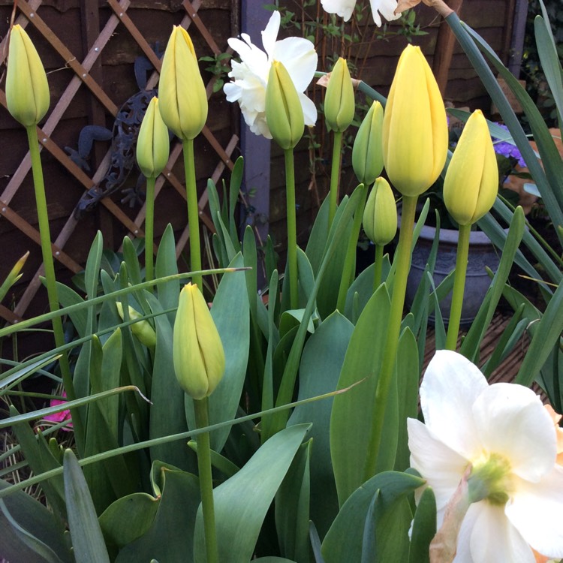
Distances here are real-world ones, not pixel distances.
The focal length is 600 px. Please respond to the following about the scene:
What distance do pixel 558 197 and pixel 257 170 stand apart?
1.36 metres

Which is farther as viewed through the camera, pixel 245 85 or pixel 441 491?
pixel 245 85

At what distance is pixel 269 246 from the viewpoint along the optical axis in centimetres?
82

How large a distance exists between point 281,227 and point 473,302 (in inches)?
29.9

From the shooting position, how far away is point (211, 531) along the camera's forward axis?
37cm

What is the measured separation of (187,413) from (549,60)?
577 millimetres

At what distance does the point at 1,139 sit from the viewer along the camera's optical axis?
129cm

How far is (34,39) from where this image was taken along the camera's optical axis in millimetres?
1291

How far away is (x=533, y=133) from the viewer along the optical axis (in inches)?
27.3

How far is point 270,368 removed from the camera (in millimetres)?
549

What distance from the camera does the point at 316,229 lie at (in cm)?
80

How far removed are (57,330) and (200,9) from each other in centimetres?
139

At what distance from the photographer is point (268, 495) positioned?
41 cm

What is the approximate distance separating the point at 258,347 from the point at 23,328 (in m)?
0.30

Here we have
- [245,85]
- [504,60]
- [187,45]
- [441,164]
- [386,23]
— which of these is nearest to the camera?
[441,164]

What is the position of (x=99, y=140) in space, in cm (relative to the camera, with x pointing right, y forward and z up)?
(-45, 150, 35)

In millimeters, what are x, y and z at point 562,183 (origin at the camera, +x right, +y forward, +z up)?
(327, 702, 114)

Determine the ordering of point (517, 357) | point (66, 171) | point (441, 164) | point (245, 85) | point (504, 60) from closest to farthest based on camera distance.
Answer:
point (441, 164) → point (245, 85) → point (66, 171) → point (517, 357) → point (504, 60)

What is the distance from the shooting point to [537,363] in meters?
0.45

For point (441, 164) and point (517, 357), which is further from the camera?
point (517, 357)

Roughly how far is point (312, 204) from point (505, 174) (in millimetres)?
746

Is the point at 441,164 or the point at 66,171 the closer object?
the point at 441,164

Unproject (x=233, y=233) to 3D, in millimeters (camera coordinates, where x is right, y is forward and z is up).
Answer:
(-63, 788, 62)
